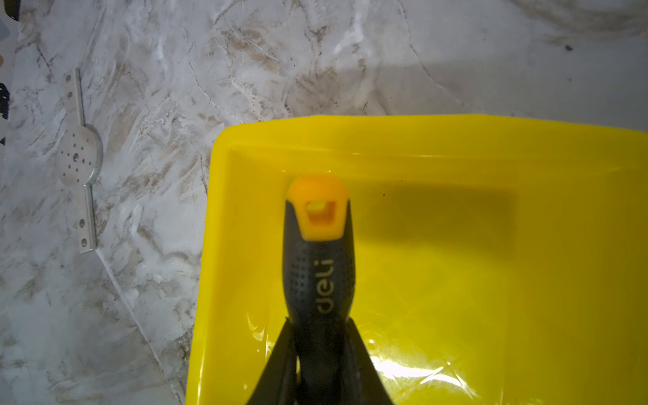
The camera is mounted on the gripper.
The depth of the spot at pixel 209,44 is 21.7cm.
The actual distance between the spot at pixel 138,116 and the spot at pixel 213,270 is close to 21.7cm.
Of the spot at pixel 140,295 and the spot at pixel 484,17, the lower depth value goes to the spot at pixel 484,17.
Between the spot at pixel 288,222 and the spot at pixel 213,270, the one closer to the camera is the spot at pixel 288,222.
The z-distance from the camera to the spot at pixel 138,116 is 23.8cm.
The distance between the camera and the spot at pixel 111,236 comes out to 24.1cm.
